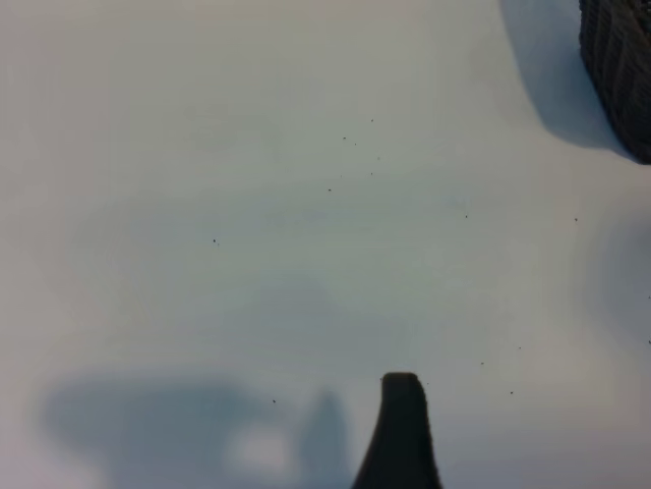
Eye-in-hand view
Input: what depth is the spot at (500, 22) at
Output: Approx. 49.2 cm
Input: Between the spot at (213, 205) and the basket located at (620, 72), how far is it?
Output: Approx. 32.0 cm
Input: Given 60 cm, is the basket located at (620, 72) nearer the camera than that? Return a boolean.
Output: True
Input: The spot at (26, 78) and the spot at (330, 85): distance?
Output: Approx. 25.0 cm
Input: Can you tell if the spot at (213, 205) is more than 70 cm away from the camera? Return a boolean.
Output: False
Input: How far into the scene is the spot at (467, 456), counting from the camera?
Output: Approx. 30.2 cm
